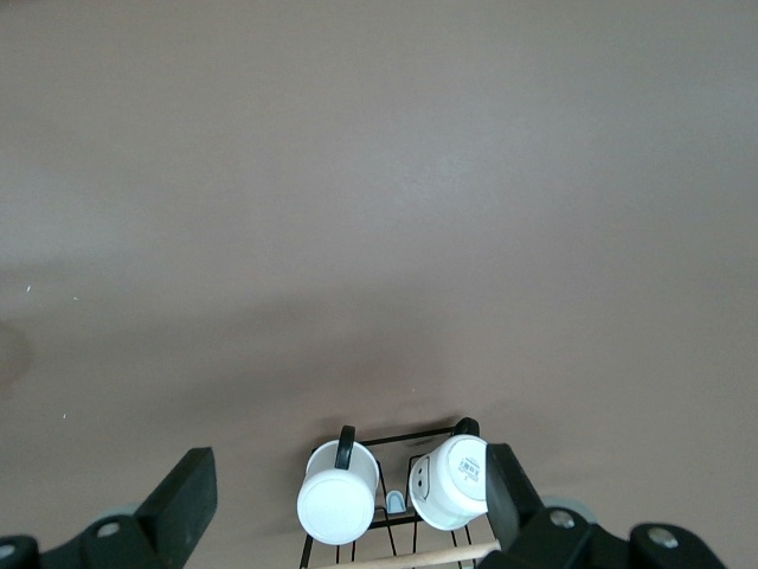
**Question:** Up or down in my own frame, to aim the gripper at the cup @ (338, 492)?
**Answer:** down

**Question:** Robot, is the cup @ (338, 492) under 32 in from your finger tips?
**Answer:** yes

